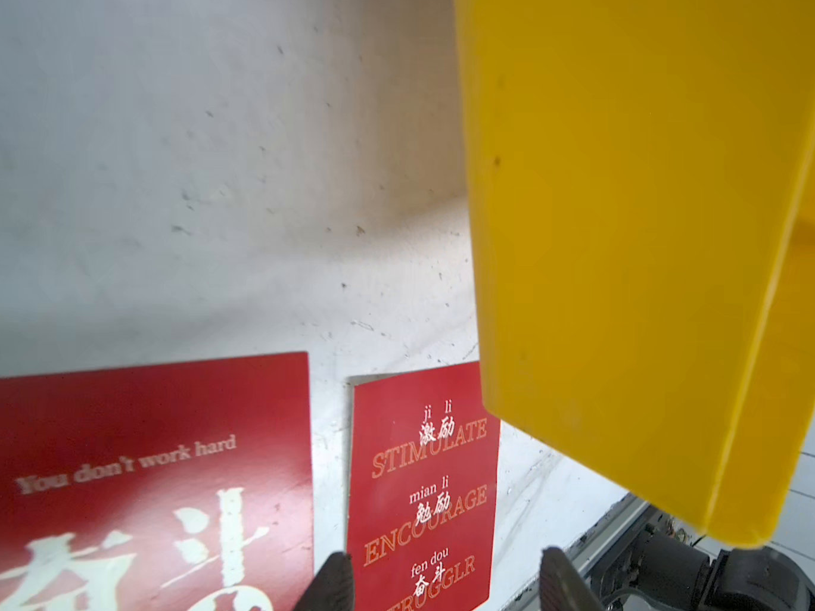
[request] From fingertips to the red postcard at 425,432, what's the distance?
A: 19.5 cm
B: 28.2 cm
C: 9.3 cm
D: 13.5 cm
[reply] C
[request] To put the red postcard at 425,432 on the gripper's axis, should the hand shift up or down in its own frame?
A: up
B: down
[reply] B
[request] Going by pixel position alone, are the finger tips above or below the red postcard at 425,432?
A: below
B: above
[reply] A
